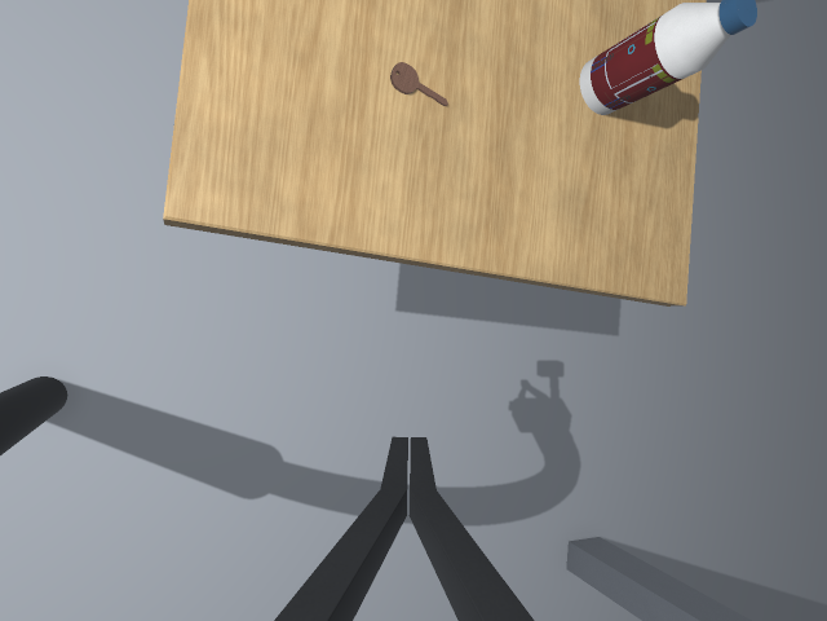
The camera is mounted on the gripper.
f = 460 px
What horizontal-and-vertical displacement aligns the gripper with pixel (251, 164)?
122 millimeters to the left, 75 millimeters up

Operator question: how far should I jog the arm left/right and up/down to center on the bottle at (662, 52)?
222 millimeters to the right, 168 millimeters up

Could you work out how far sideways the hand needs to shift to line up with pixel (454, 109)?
38 millimeters to the right

